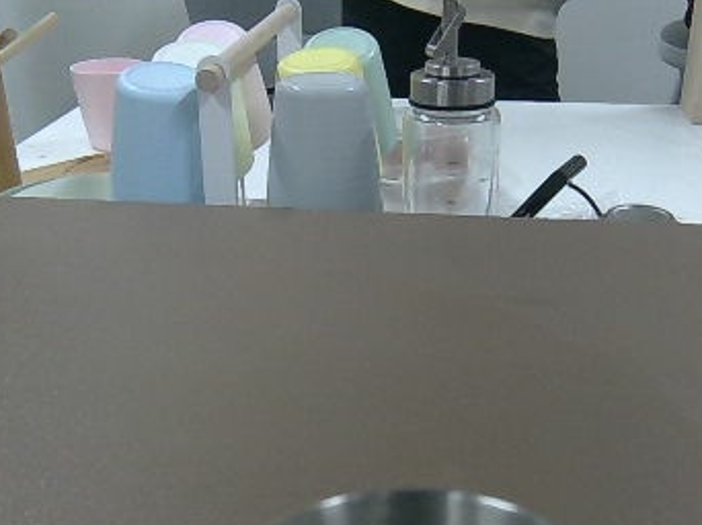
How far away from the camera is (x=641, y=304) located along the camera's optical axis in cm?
42.9

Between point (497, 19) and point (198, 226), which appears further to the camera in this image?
point (497, 19)

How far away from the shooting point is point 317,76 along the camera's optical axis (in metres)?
0.589

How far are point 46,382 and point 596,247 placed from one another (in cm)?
27.8

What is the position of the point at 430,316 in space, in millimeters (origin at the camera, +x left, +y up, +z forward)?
(-35, -24, 421)

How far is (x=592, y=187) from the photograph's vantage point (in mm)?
895

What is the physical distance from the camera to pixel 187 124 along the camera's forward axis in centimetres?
57.5

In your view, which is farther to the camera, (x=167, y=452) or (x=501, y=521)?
(x=167, y=452)

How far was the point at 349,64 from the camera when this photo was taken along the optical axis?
62.9cm

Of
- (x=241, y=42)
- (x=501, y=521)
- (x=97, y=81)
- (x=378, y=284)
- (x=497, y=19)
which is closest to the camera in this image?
(x=501, y=521)

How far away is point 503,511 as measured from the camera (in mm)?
115

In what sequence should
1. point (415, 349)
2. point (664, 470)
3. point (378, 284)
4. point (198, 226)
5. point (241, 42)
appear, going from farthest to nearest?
point (241, 42), point (198, 226), point (378, 284), point (415, 349), point (664, 470)

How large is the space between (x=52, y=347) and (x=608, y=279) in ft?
0.837

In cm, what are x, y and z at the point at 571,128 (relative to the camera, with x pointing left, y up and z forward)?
(-24.6, 14.9, 107.7)

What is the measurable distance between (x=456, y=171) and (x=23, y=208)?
0.251 meters

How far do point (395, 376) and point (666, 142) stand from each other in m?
0.742

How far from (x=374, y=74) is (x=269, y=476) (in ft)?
1.419

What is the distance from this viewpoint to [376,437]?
1.095 feet

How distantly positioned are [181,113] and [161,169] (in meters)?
0.037

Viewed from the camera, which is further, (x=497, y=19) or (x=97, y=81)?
(x=497, y=19)

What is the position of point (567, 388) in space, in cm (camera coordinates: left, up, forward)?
(-8.3, -4.8, 36.3)

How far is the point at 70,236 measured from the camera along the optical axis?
51.1 cm

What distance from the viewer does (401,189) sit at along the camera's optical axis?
24.15 inches
